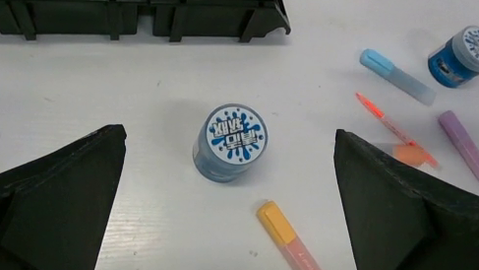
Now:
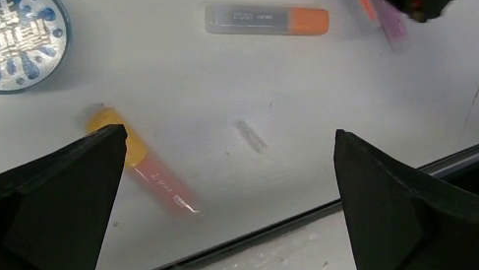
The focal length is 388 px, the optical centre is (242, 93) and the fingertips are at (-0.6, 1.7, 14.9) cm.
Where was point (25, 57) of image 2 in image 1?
[244, 148]
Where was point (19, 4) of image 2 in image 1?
[244, 121]
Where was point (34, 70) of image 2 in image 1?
[248, 155]
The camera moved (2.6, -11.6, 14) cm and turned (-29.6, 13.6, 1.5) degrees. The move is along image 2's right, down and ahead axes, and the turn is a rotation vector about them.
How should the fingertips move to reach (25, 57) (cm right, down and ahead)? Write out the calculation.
In image 1: (244, 148)
Lens distortion: small
With the camera's turn undone = (244, 148) rotated by (29.6, -13.6, -1.5) degrees = (144, -61)
Shift in x = 144 - 25 = 119 px
Pixels from centre = 144 - 242 = -98 px
Depth = (focal length × move right - pixels from centre × move ahead) / shift = (388 × 2.6 - (-98) × 14) / 119 = (1008.8 - (-1372)) / 119 = 2380.8 / 119 = 20.0 cm
Right of the camera ≈ -11.4 cm
Down from the camera ≈ -1.9 cm
Offset = (right, down, depth) - fingertips = (-11.4, -1.9, 20.0) - (-0.6, 1.7, 14.9) = (-10.8, -3.6, 5.1) cm
Between the fingers? no
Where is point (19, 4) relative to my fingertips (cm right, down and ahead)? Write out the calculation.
In image 1: (244, 121)
Lens distortion: small
With the camera's turn undone = (244, 121) rotated by (29.6, -13.6, -1.5) degrees = (141, -94)
Shift in x = 141 - 19 = 122 px
Pixels from centre = 141 - 242 = -101 px
Depth = (focal length × move right - pixels from centre × move ahead) / shift = (388 × 2.6 - (-101) × 14) / 122 = (1008.8 - (-1414)) / 122 = 2422.8 / 122 = 19.9 cm
Right of the camera ≈ -11.7 cm
Down from the camera ≈ -4.6 cm
Offset = (right, down, depth) - fingertips = (-11.7, -4.6, 19.9) - (-0.6, 1.7, 14.9) = (-11.1, -6.3, 5.0) cm
Between the fingers? no
